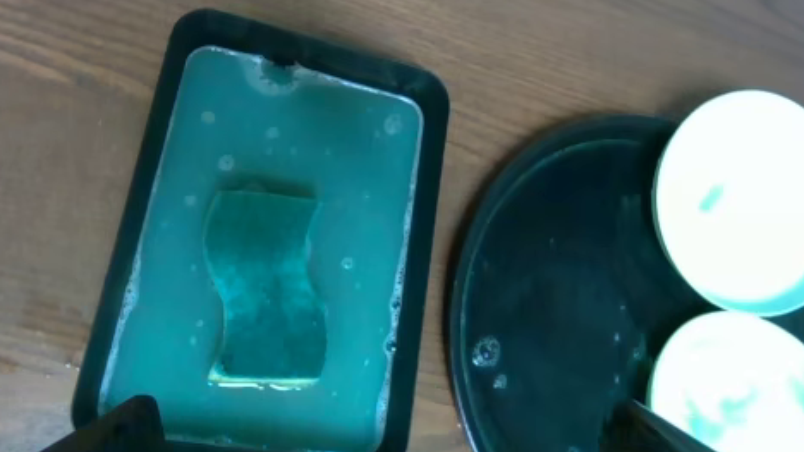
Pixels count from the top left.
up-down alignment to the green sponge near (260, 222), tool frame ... 0.080 metres down.
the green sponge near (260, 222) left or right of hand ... Left.
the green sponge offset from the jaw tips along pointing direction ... 0.252 metres.
